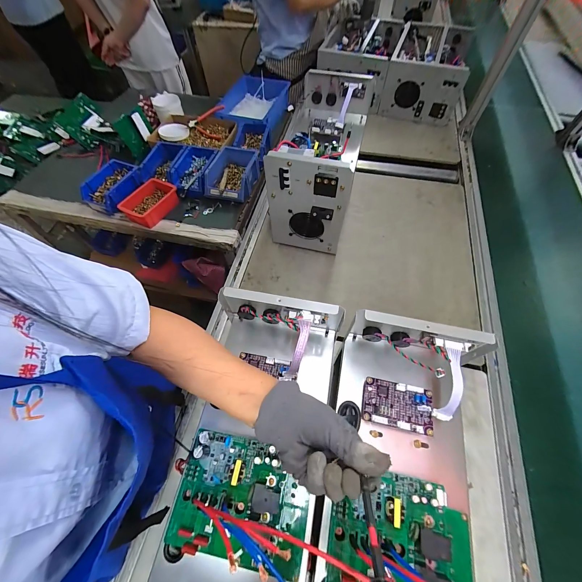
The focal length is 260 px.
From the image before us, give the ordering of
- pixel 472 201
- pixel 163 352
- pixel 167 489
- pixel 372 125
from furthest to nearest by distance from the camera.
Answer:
pixel 372 125 → pixel 472 201 → pixel 167 489 → pixel 163 352

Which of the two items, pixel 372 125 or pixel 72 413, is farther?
pixel 372 125

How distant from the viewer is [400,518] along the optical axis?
29.9 cm

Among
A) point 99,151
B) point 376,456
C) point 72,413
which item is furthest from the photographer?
point 99,151

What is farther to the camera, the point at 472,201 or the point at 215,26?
the point at 215,26

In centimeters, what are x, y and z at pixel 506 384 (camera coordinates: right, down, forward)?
(46.7, 20.2, 57.3)

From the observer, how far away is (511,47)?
756mm

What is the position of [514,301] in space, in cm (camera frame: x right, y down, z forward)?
(56.8, 2.6, 67.1)

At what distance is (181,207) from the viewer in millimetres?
800

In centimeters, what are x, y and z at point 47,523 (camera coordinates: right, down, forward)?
(-16.3, 15.6, 17.7)

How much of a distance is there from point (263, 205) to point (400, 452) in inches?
28.55

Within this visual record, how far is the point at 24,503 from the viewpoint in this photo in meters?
0.165

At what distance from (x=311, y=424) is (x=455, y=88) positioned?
1191 millimetres

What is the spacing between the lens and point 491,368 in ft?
1.914

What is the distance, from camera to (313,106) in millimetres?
740

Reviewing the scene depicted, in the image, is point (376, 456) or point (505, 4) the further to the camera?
point (505, 4)

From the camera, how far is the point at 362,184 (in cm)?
87.4

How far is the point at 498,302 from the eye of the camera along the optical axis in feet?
2.260

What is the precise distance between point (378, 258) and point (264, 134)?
0.590 m

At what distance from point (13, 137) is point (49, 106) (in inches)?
12.90

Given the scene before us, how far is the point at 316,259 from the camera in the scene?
733 millimetres

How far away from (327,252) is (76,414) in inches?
24.20

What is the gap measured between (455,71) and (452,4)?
91.7 centimetres
